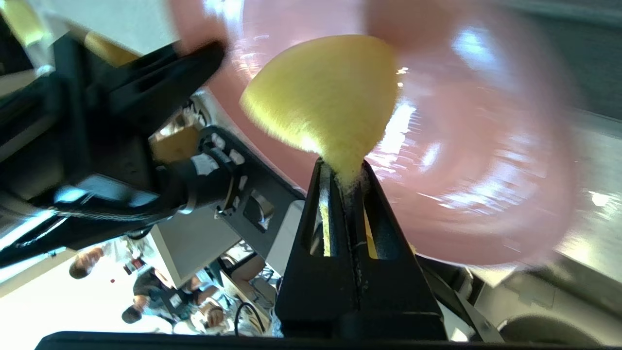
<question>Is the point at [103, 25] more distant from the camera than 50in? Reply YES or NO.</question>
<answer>NO</answer>
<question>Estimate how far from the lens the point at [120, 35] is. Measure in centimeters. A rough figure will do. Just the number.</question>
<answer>54</answer>
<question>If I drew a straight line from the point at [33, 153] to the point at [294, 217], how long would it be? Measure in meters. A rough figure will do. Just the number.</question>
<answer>0.32</answer>
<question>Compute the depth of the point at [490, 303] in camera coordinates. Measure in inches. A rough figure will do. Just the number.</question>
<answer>41</answer>
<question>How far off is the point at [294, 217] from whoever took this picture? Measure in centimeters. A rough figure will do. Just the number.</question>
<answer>46</answer>
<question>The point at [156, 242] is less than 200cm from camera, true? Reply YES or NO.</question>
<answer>YES</answer>
